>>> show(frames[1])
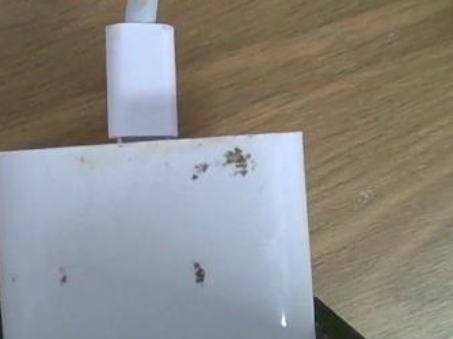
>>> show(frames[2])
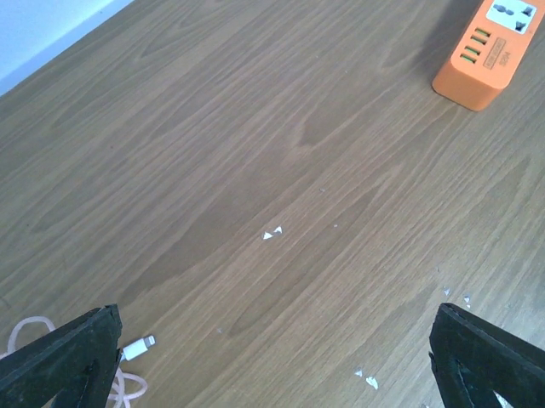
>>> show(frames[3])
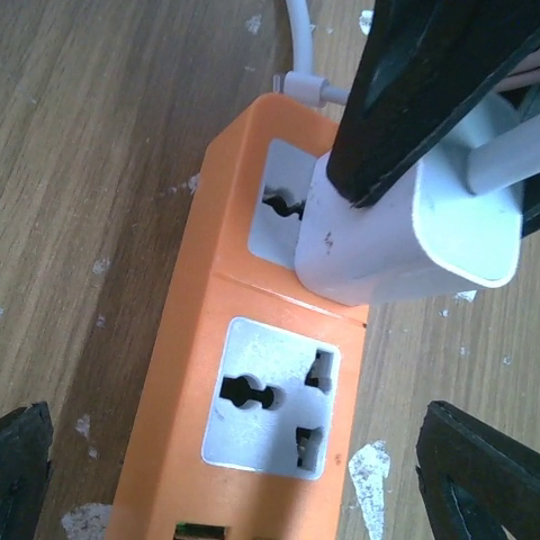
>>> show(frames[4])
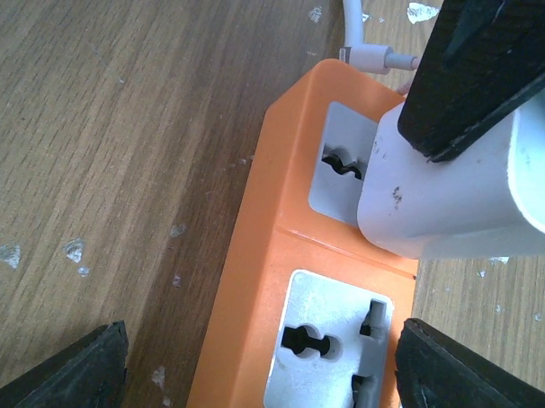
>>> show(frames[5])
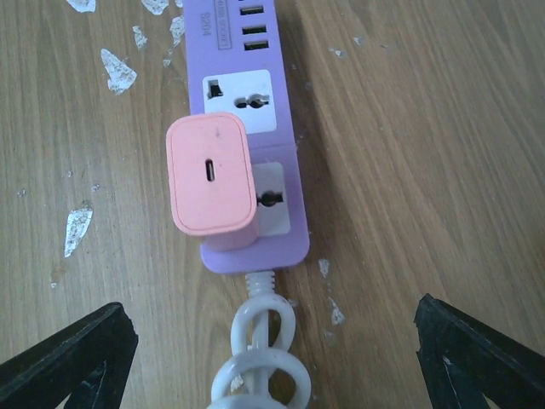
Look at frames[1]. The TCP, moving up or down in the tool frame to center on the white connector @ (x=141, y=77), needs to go 1.9 in up.
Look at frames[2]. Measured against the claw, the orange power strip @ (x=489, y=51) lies right.
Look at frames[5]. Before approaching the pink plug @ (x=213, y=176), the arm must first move 0.8 in left and 1.2 in up.
